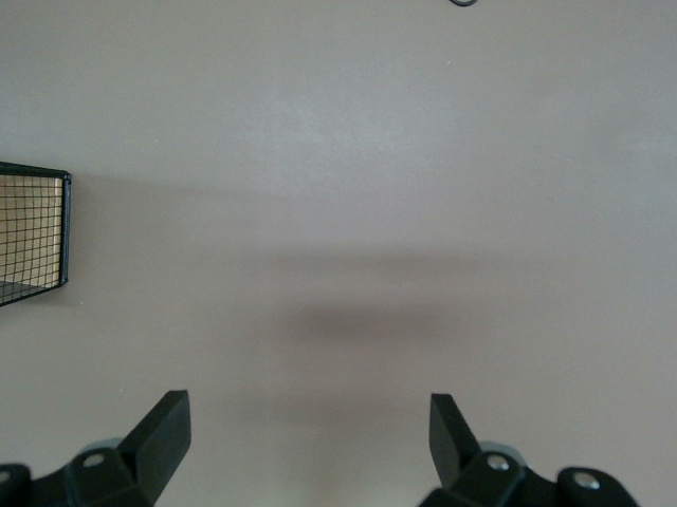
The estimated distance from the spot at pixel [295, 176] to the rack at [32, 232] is 34.8 centimeters.
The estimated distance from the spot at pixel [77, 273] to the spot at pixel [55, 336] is 10.2 centimeters.
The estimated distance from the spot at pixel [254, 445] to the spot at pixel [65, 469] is 54.4 centimeters.
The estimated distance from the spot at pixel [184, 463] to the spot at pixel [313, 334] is 28.3 centimeters.
